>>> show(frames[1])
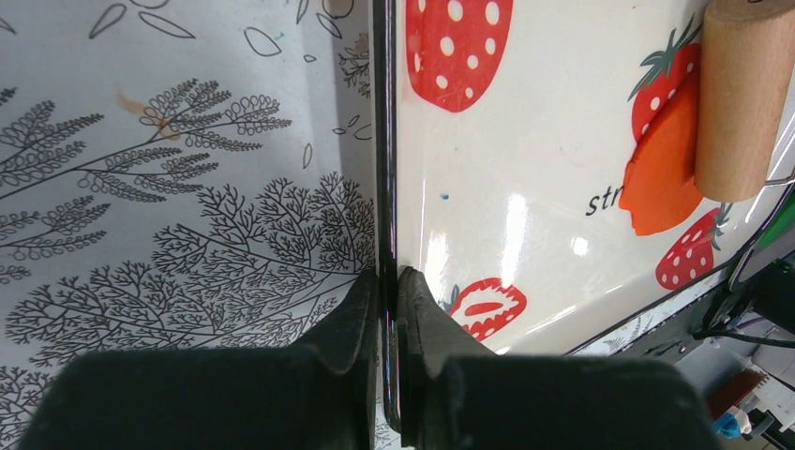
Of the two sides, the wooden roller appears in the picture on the right.
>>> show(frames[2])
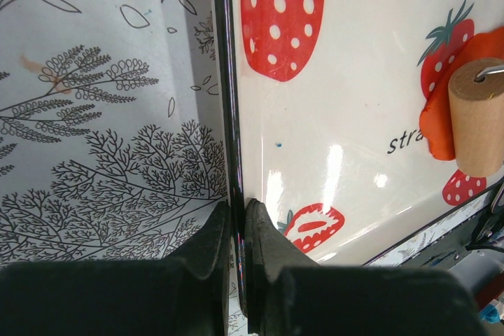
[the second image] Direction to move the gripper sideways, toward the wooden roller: right.
